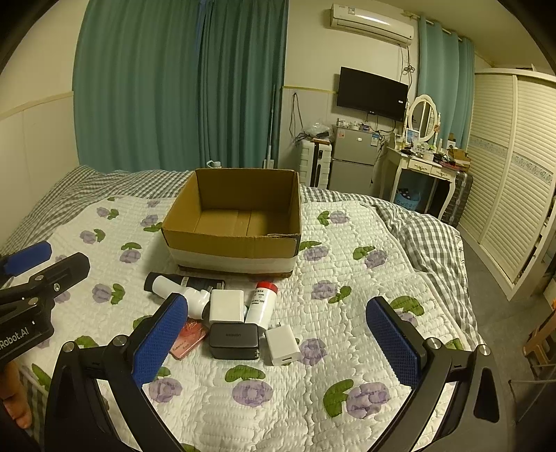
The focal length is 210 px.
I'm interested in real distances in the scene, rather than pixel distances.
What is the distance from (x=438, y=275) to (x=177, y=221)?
48.4 centimetres

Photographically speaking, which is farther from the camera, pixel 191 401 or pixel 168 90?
pixel 168 90

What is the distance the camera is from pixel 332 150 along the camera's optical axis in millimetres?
1764

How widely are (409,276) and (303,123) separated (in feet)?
6.84

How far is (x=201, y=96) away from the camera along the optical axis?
1889 mm

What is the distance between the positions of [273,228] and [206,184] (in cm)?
17.6

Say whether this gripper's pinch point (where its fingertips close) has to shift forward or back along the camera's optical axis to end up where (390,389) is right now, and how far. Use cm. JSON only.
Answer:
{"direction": "forward", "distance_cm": 2.7}

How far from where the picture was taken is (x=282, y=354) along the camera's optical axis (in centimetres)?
24.4

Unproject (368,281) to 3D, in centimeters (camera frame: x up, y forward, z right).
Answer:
(-8.1, 32.8, 15.2)

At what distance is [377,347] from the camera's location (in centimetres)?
21.9

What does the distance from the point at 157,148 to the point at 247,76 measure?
1199 mm

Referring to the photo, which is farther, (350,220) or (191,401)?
(350,220)

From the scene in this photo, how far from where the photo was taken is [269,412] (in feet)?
0.60

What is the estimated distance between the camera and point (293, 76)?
1.75m

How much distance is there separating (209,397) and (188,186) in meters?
0.36

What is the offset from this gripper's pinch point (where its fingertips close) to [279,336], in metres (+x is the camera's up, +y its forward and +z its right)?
(-0.105, 0.142, 0.001)

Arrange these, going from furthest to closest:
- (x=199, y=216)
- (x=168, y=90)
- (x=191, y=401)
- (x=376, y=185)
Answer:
(x=376, y=185) → (x=168, y=90) → (x=199, y=216) → (x=191, y=401)

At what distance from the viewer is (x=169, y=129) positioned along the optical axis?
5.142ft

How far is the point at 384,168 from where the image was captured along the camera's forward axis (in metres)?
1.96

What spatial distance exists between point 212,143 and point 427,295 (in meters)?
2.47

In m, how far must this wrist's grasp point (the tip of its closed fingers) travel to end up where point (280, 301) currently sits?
0.22

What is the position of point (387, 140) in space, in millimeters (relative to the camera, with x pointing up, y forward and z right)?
(968, 1870, 1148)

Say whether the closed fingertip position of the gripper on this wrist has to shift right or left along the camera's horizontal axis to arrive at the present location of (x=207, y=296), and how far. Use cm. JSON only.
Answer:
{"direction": "left", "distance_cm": 10.5}

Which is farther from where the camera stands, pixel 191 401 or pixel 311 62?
pixel 311 62

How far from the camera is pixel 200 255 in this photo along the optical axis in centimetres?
32.3

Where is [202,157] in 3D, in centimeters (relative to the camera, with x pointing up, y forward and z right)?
(87.6, 227.1, -87.6)

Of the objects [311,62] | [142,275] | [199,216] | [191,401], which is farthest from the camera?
[311,62]
